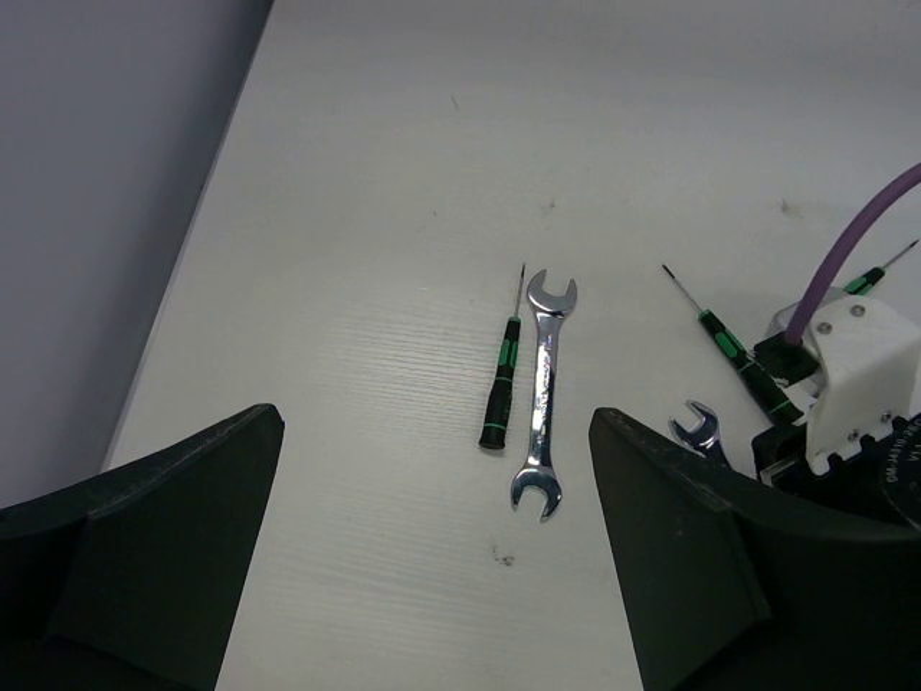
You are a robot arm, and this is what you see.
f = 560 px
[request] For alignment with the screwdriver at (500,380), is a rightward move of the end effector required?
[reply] Yes.
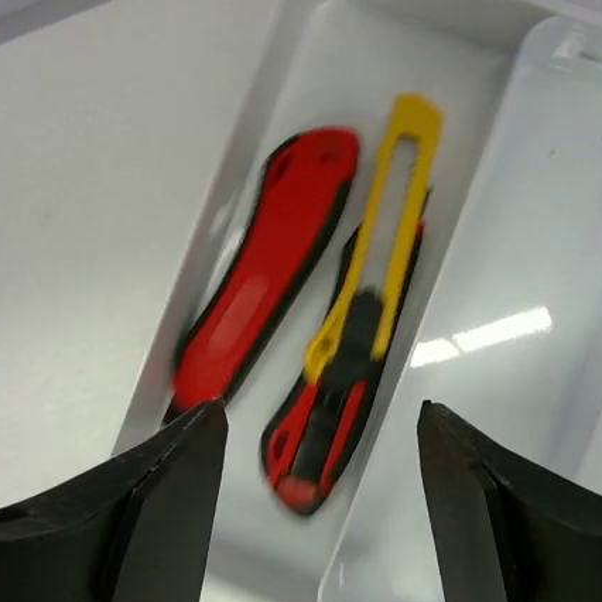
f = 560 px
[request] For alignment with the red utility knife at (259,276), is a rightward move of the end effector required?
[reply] No.
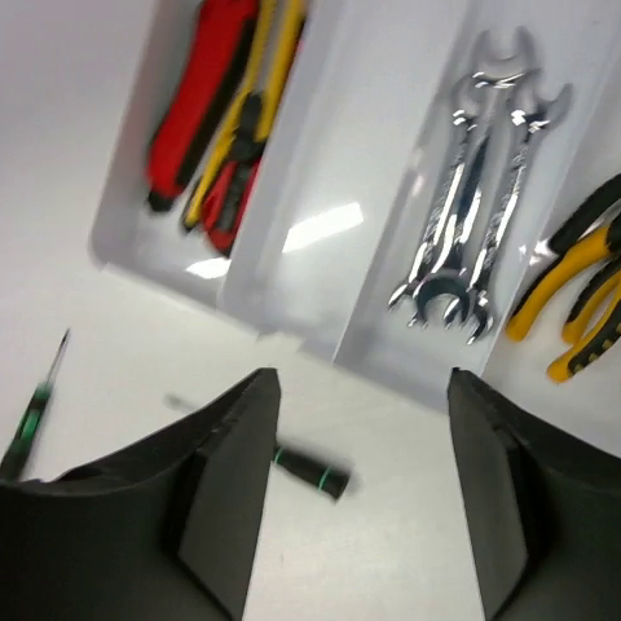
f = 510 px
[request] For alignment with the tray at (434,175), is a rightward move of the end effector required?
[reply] Yes.
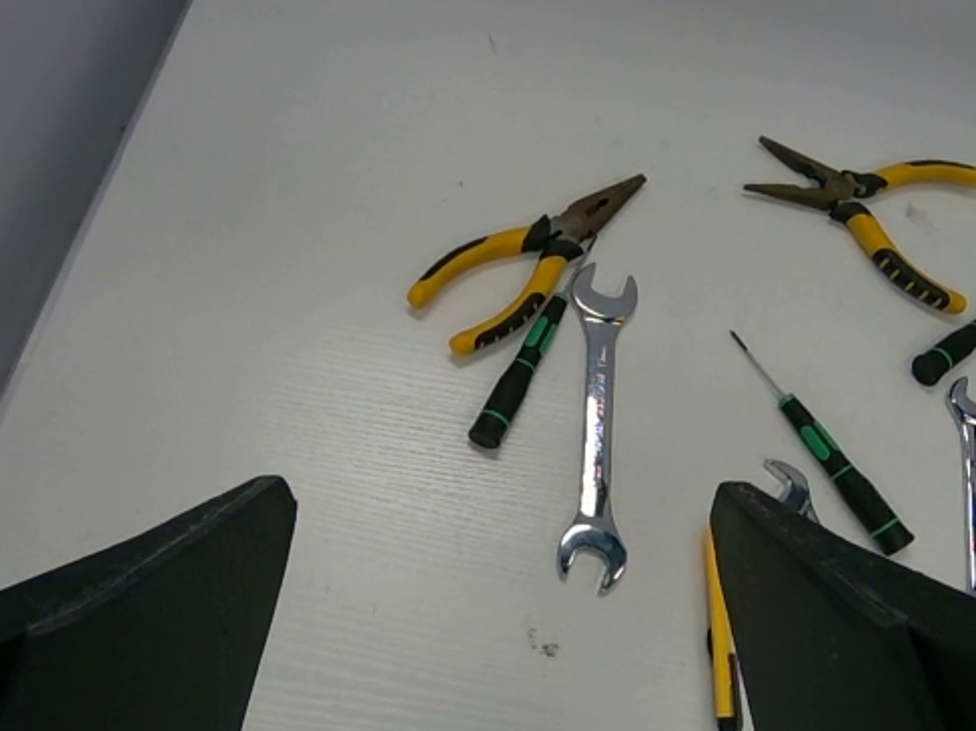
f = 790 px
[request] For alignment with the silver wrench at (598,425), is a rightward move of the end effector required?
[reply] Yes.
